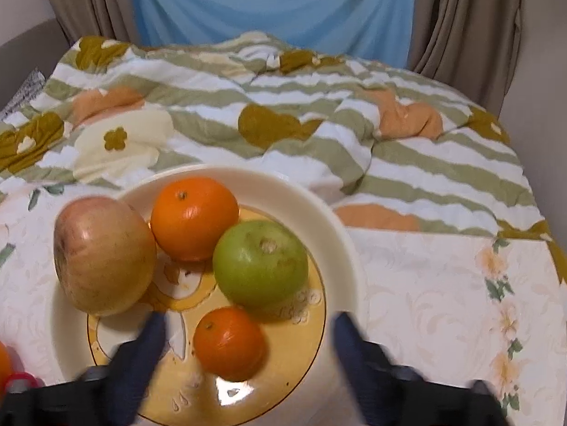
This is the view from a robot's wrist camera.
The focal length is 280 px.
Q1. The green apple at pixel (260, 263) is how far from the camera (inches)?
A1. about 5.4 in

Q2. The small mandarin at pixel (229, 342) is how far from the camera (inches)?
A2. about 5.1 in

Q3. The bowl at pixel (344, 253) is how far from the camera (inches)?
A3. about 6.2 in

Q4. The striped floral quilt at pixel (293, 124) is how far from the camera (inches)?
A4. about 21.1 in

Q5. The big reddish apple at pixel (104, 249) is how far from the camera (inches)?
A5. about 5.0 in

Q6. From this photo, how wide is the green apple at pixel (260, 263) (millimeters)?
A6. about 48 mm

